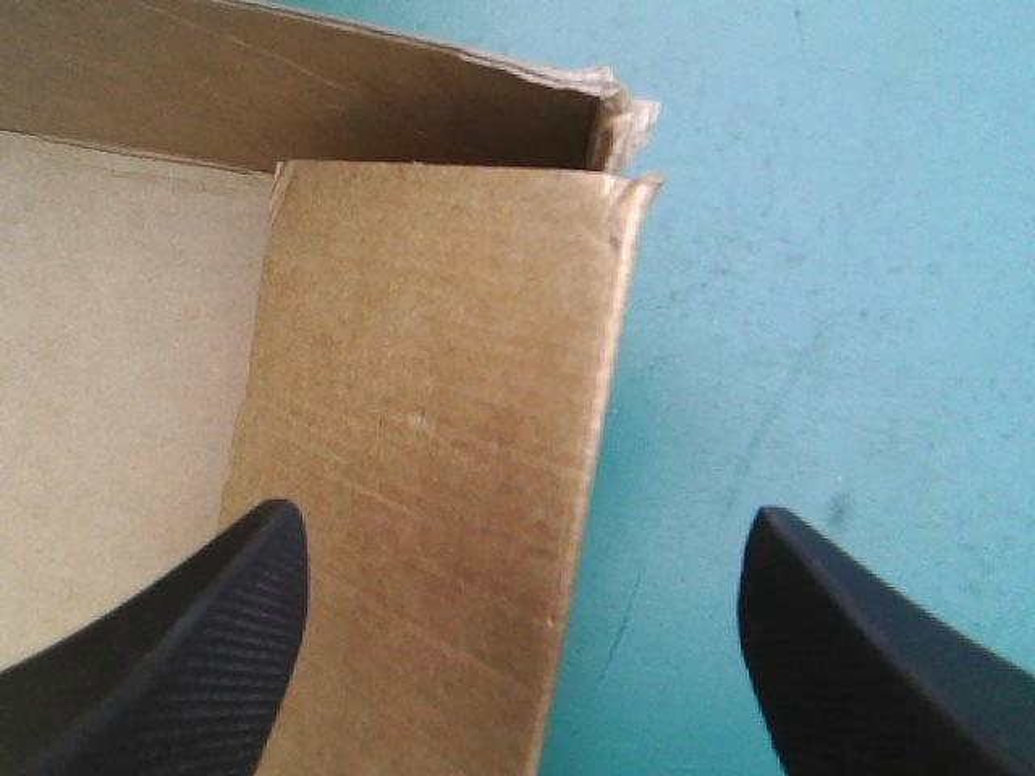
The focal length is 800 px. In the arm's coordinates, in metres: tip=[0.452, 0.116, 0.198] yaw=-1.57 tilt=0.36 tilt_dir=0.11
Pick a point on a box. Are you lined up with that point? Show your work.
Box: at (202, 348)
Going straight down, the gripper lands at: (534, 457)
Error right in the image: about -0.098 m
Error up in the image: about 0.030 m
Image right, in the arm's axes = (cos(yaw), sin(yaw)) = (cos(-1.57), sin(-1.57)) = (0.001, -1.000)
Image up, in the arm's axes = (-sin(yaw), cos(yaw)) = (1.000, 0.001)
Move = error right * image right + error up * image up = -0.098 * (0.001, -1.000) + 0.030 * (1.000, 0.001) = (0.030, 0.098) m
Goal = tip + move = (0.452, 0.116) + (0.030, 0.098) = (0.482, 0.214) m
Distance to move = sqrt(0.030^2 + 0.098^2) = 0.102 m
Lined up (within 0.02 m)? 0.102 >= 0.02, so no
